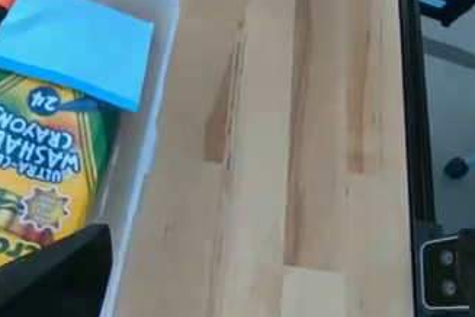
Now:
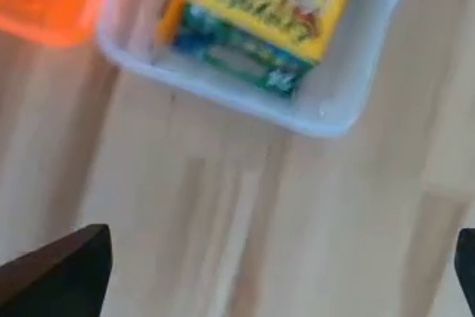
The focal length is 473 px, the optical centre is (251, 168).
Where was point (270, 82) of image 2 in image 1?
hidden
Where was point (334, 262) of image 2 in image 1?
out of view
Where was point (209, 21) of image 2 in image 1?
out of view
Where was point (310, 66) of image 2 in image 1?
hidden
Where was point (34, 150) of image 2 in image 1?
out of view
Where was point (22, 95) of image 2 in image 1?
out of view
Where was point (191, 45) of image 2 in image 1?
out of view
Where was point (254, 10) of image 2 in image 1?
out of view
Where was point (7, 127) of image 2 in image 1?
out of view
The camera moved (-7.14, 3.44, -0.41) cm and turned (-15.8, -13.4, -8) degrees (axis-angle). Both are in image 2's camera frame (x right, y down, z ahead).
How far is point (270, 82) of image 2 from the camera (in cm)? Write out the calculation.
In image 1: hidden, so can't triangulate
Depth ≈ 25.7 cm
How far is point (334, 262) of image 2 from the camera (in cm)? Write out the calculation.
In image 1: out of view, so can't triangulate
Depth ≈ 26.6 cm
